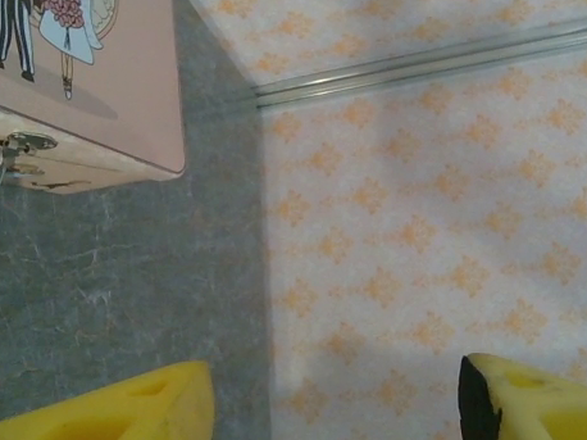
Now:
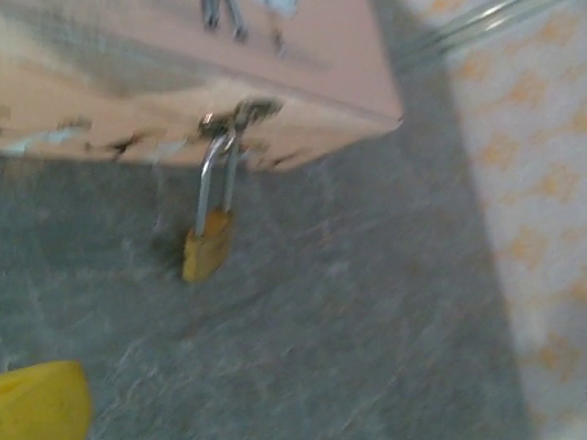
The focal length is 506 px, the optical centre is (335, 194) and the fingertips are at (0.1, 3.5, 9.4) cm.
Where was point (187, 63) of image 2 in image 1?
out of view
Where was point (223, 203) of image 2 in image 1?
out of view
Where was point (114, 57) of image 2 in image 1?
out of view
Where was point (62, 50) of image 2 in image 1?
out of view
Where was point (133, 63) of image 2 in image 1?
out of view
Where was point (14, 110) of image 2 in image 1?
out of view
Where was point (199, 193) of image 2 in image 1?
out of view
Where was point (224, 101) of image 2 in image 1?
out of view
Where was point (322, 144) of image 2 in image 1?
[101, 179]
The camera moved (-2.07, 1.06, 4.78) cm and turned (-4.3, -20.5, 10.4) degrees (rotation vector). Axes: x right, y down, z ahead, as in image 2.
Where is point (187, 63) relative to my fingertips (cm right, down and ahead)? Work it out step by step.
Match in image 1: out of view, so can't triangulate
Depth by eye ≈ 15.8 cm
Right of the camera = (x - centre x) * depth / focal length = (187 - 335) * 15.8 / 506 = -4.6 cm
Down from the camera = (y - centre y) * depth / focal length = (63 - 194) * 15.8 / 506 = -4.1 cm
Offset = (right, down, depth) - fingertips = (-4.6, -4.1, 15.8) - (0.1, 3.5, 9.4) = (-4.7, -7.6, 6.4) cm
Is that point where the fingertips would close? no
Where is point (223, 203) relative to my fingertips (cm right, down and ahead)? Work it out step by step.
Match in image 1: out of view, so can't triangulate
Depth by eye ≈ 23.6 cm
Right of the camera = (x - centre x) * depth / focal length = (223 - 335) * 23.6 / 506 = -5.2 cm
Down from the camera = (y - centre y) * depth / focal length = (203 - 194) * 23.6 / 506 = 0.4 cm
Offset = (right, down, depth) - fingertips = (-5.2, 0.4, 23.6) - (0.1, 3.5, 9.4) = (-5.3, -3.1, 14.2) cm
Is that point where the fingertips would close? no
